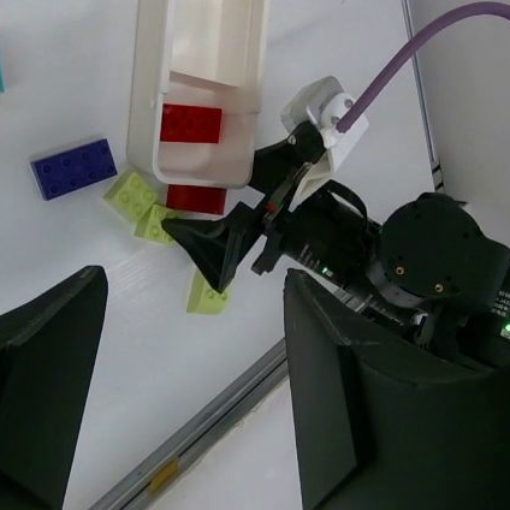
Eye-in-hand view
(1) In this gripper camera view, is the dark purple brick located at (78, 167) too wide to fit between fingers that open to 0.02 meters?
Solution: yep
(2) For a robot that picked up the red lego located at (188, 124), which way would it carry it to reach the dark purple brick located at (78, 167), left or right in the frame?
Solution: left
